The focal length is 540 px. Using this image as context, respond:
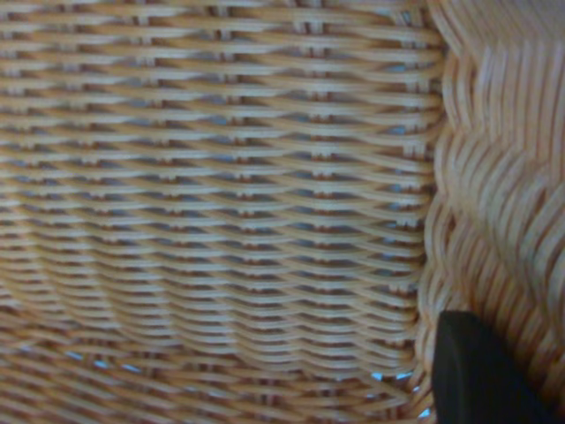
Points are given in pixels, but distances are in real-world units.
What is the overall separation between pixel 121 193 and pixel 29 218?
3.8 centimetres

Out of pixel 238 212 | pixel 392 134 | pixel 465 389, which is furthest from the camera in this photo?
pixel 238 212

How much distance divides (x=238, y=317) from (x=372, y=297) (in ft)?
0.161

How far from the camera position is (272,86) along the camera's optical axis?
0.511 feet

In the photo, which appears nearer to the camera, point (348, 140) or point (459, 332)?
point (459, 332)

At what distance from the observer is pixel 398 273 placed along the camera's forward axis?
17.0 cm

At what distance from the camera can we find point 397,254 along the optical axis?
16.6 cm

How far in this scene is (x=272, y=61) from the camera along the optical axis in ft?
0.499

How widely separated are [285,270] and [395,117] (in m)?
0.061

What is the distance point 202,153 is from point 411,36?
7.2 cm

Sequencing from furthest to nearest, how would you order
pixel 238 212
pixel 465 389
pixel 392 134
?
pixel 238 212 > pixel 392 134 > pixel 465 389

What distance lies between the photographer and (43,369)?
21.1 cm

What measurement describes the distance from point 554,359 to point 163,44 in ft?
0.423

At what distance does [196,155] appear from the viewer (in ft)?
0.573

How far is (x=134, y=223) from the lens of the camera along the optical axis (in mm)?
188

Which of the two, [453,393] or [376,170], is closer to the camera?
[453,393]

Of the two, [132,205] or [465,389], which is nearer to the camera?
[465,389]

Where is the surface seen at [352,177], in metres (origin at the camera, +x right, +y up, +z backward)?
(0.022, 0.012, -0.162)

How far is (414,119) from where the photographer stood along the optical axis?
0.152m

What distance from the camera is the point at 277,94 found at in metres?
0.156

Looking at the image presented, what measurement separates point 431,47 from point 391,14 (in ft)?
0.050

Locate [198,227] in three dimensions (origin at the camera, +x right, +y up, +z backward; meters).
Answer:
(-0.027, -0.004, -0.183)

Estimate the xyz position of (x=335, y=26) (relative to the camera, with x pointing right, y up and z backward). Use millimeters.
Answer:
(15, 50, -144)
